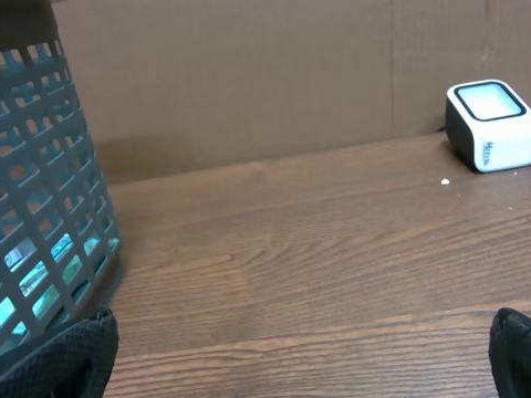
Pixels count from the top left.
Side offset from my fingertips to the grey basket seen at (28, 209)?
A) 207 millimetres to the right B) 207 millimetres to the left
B
